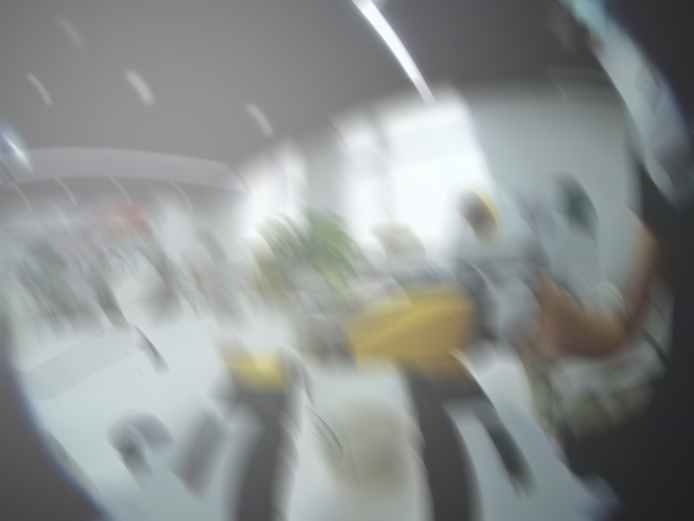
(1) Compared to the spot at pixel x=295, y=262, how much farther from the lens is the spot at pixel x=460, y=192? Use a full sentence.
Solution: Depth-wise, the spot at pixel x=460, y=192 exceeds the spot at pixel x=295, y=262 by 3.8 feet.
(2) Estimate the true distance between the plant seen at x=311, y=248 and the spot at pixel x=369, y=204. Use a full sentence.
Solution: The 3D distance between the plant seen at x=311, y=248 and the spot at pixel x=369, y=204 comes to 6.0 feet.
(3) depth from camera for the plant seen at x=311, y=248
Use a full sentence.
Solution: The estimated depth of the plant seen at x=311, y=248 from the camera is 2.7 feet.
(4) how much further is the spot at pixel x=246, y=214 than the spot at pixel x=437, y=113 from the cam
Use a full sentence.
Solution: The additional distance from the camera to the spot at pixel x=246, y=214, beyond the spot at pixel x=437, y=113, is 5.9 feet.
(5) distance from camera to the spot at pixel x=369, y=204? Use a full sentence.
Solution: Looking through the camera, the spot at pixel x=369, y=204 is about 8.4 feet away.
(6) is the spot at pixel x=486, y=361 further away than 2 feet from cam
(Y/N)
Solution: N
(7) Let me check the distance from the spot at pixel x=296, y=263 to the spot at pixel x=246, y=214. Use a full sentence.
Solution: The spot at pixel x=296, y=263 and the spot at pixel x=246, y=214 sit about 11.7 feet from each other.
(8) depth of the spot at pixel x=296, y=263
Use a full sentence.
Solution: From the lens, the spot at pixel x=296, y=263 is about 2.8 feet away.
